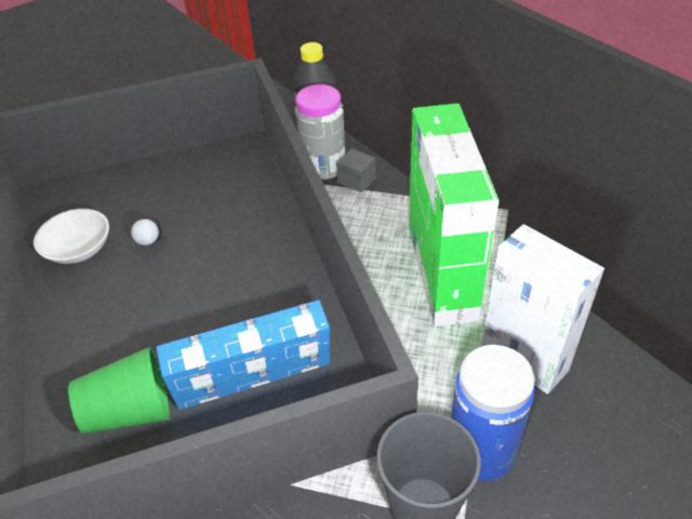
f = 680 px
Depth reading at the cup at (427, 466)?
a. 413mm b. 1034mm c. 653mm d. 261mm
c

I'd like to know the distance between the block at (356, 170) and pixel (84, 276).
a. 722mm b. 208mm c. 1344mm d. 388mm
d

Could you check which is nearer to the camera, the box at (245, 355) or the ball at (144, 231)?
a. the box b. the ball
a

